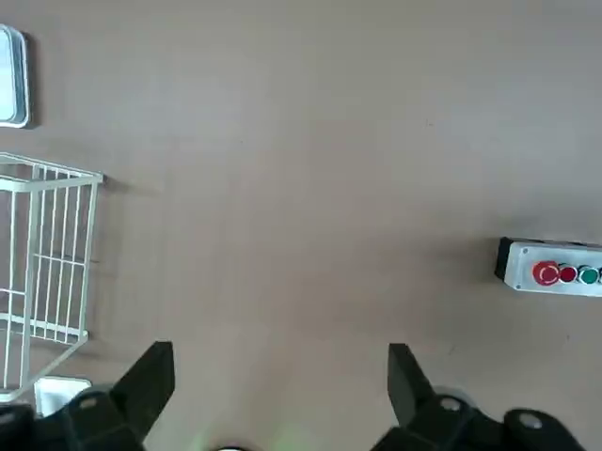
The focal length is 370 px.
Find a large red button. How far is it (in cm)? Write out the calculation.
Pixel: (546, 272)
Endpoints: (546, 261), (546, 285)
Span in the image = 285 − 261 = 24 px
Physical span ≈ 3.5 cm
Depth = focal length × physical span / span in the image = 370 × 3.5 / 24 = 54.0 cm
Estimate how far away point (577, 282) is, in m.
0.550
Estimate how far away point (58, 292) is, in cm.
65.6
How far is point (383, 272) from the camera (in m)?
0.634
